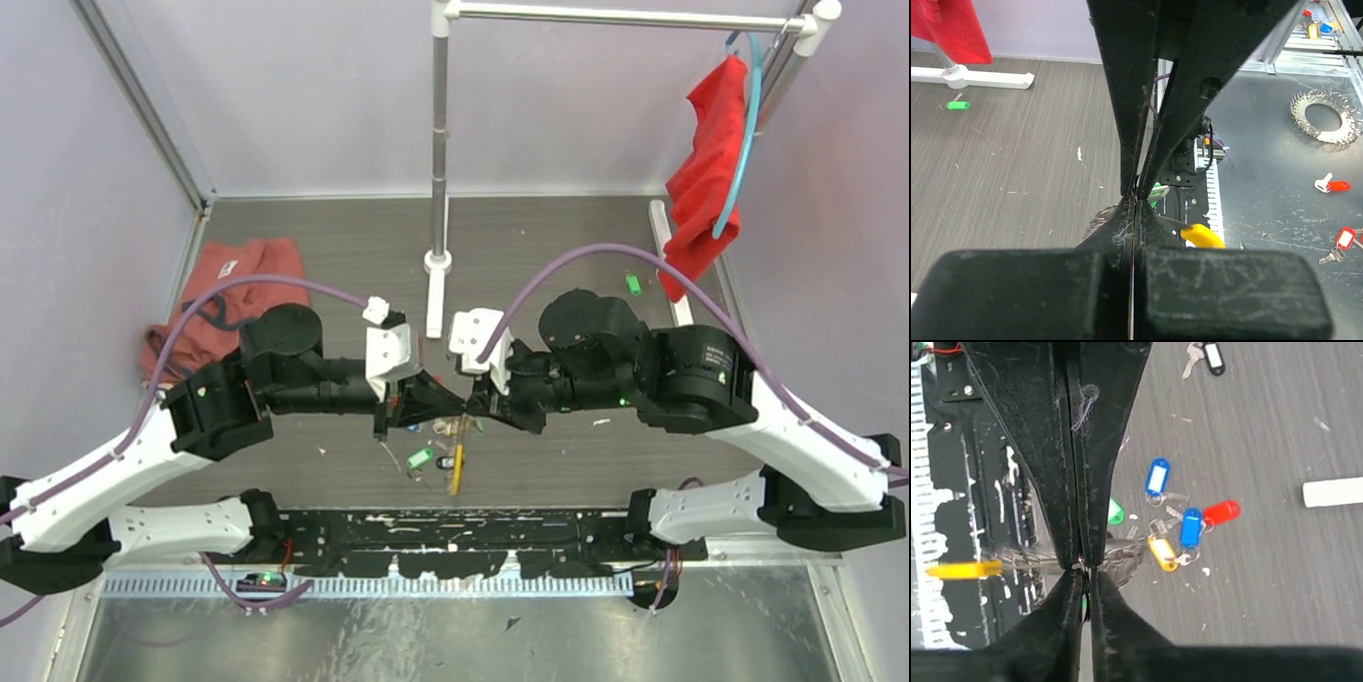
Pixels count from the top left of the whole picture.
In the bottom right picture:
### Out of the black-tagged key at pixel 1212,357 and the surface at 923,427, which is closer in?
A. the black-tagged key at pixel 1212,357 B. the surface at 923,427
B

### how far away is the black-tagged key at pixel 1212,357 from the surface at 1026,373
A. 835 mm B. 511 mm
B

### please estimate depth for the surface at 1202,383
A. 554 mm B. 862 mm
A

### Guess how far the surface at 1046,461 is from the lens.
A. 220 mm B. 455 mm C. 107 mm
C

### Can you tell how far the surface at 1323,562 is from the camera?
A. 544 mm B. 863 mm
A

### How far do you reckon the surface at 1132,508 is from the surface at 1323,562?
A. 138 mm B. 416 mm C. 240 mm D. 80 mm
C

